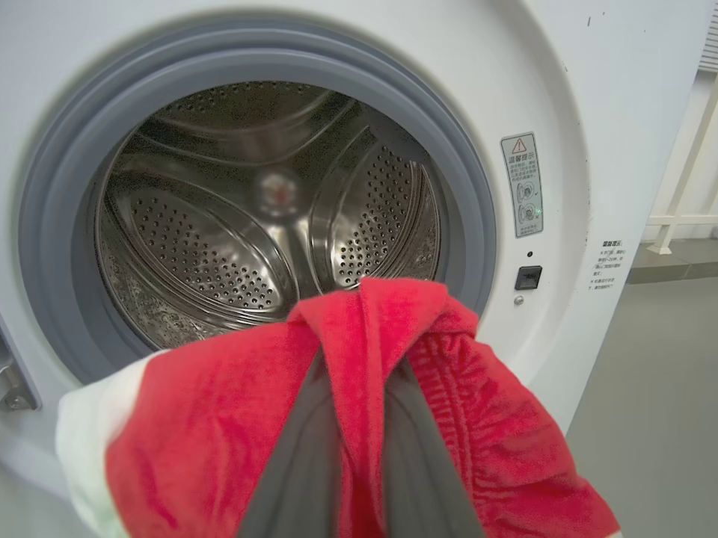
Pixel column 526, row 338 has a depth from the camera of 332 millimeters.
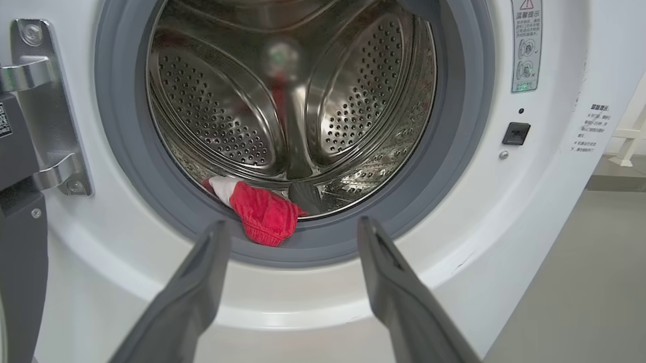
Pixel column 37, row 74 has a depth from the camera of 193 millimeters.
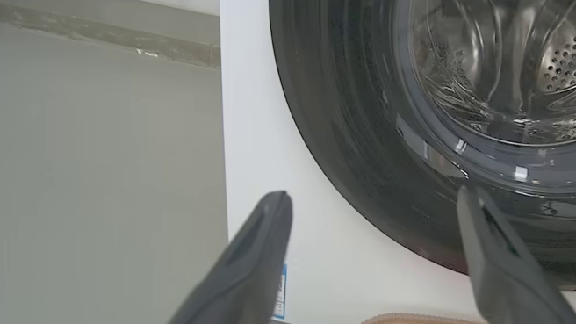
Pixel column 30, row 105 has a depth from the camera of 1107 millimeters.
